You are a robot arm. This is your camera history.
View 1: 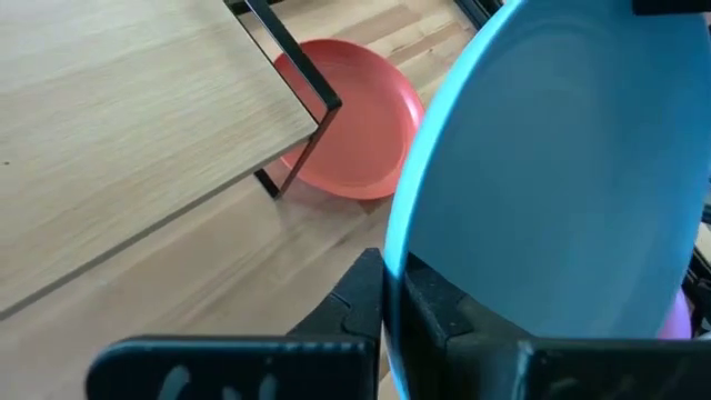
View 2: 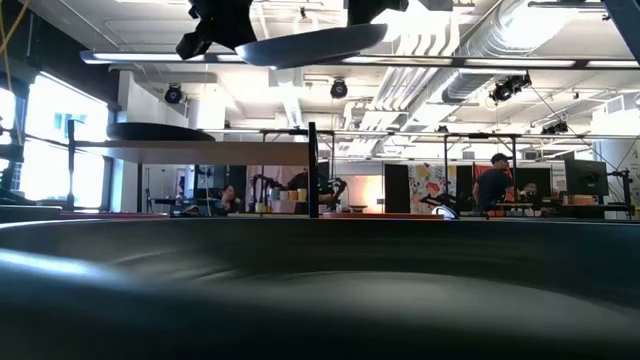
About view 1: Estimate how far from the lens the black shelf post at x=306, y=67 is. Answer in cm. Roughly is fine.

21 cm

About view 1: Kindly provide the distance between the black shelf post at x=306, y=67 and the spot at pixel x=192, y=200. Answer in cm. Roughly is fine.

10 cm

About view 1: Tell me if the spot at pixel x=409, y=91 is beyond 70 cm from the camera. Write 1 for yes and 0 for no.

0

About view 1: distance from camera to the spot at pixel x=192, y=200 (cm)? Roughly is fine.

19 cm

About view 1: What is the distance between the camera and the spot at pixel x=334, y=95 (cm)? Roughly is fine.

21 cm

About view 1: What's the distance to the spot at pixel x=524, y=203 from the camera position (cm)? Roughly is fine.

14 cm

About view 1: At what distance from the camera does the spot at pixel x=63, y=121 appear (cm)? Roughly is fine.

18 cm

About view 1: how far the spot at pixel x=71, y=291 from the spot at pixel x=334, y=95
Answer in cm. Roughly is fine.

26 cm

